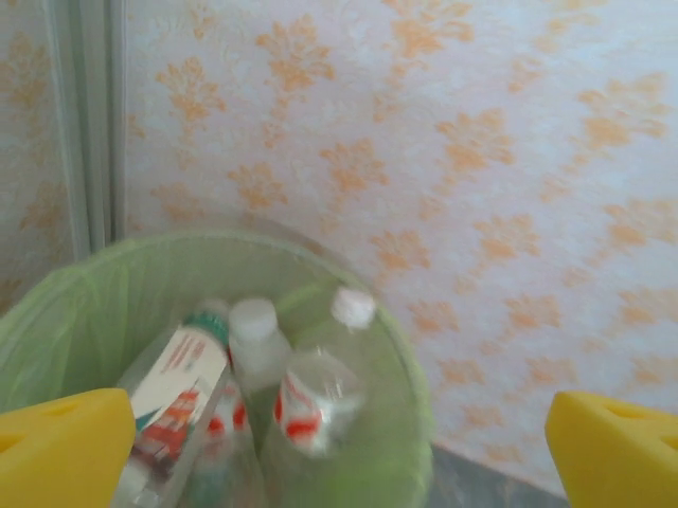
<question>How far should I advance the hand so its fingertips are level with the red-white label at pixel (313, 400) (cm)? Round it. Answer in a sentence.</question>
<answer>In the pointing direction, the distance still to close between the jaws and the red-white label at pixel (313, 400) is 16 cm.</answer>
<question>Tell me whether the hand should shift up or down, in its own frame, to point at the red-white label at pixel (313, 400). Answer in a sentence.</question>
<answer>To aim directly at the red-white label at pixel (313, 400), the end effector must shift, in its own frame, down.</answer>
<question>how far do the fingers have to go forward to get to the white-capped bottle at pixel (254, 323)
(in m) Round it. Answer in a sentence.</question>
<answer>Looking down the gripper's axis, the fingertips are behind the white-capped bottle at pixel (254, 323) by 0.22 m.</answer>
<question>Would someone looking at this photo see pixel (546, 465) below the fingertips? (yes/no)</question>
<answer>Yes.</answer>
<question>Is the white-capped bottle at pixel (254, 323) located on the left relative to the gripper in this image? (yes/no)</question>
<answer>Yes</answer>
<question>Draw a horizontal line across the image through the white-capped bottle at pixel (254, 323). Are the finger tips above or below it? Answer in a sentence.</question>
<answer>The finger tips appear below the white-capped bottle at pixel (254, 323) in the image.</answer>
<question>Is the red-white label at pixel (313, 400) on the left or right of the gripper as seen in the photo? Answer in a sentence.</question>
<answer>Measured against the claw, the red-white label at pixel (313, 400) lies left.</answer>
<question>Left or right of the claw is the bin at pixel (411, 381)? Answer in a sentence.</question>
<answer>In this image, the bin at pixel (411, 381) sits on the gripper's right.</answer>
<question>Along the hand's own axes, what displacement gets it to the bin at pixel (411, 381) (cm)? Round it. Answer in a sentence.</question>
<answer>The TCP reaches the bin at pixel (411, 381) after a tool-frame translation of 5 cm to the right, 14 cm down and 17 cm forward.</answer>
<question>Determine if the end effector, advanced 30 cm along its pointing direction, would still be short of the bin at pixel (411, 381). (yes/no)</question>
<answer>No</answer>
